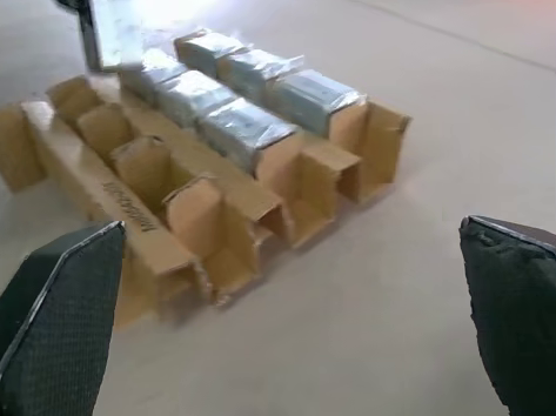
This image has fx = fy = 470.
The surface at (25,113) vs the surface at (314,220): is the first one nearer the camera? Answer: No.
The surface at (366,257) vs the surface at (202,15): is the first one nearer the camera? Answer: Yes.
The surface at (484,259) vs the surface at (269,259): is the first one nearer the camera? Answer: Yes.
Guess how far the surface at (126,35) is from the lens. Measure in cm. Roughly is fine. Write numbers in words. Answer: Twenty-five centimetres.
